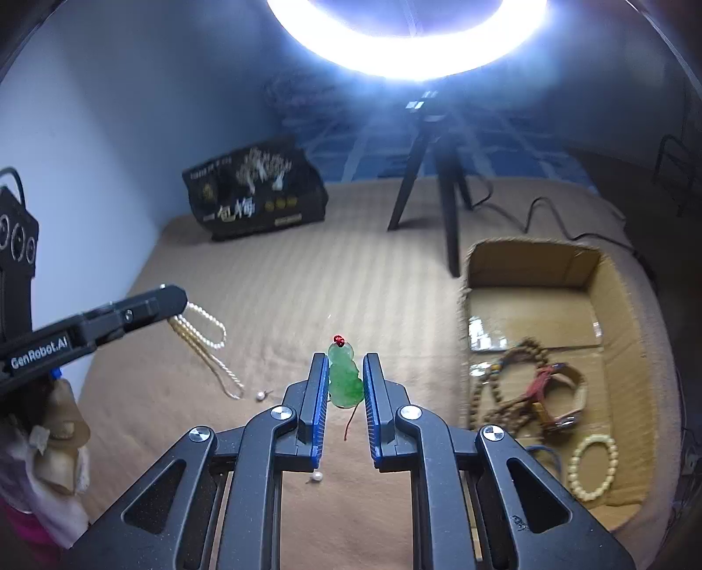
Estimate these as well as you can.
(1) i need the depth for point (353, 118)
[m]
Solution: 0.820
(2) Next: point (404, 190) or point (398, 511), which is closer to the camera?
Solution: point (398, 511)
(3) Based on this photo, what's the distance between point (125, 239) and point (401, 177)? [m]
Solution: 0.641
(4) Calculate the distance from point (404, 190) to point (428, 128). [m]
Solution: 0.098
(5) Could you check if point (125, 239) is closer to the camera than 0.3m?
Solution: no
